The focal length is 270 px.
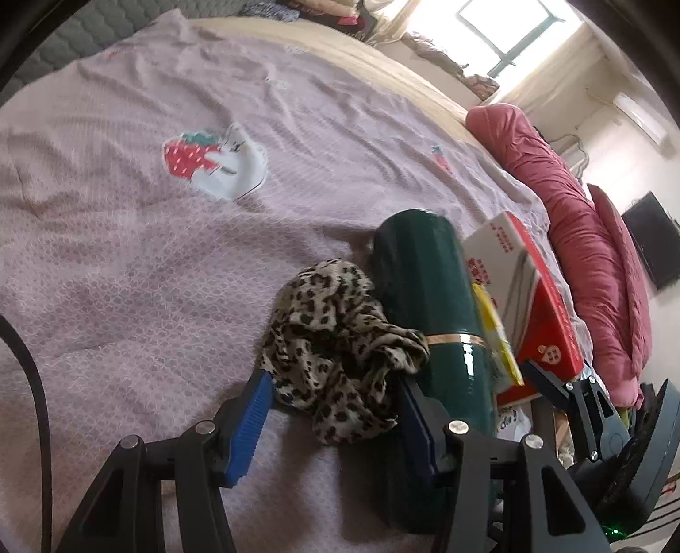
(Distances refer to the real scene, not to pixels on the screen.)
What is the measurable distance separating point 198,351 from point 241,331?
0.081 ft

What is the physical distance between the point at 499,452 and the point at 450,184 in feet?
1.281

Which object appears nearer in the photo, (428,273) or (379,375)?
(379,375)

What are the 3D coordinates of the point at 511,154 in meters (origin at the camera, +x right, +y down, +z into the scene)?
(0.680, -0.503, 0.850)

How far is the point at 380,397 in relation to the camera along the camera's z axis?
10.7 cm

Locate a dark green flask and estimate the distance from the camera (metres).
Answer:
(431, 302), 0.137 metres

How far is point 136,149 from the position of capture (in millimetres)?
142

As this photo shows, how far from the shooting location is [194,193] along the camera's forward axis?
0.151 meters

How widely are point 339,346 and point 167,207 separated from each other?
0.130 meters

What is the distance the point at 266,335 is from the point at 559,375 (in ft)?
0.748

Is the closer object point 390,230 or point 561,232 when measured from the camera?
point 390,230

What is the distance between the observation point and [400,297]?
0.149m

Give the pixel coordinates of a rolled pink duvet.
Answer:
[590,240]

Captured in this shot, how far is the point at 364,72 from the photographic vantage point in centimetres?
58.7

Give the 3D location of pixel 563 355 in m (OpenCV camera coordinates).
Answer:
(0.187, 0.060, 0.161)

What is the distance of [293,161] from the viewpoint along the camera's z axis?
0.227 m

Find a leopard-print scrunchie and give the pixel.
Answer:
(337,342)

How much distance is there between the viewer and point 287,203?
187 millimetres

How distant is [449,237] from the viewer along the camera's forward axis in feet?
0.555

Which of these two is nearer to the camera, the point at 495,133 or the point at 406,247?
the point at 406,247
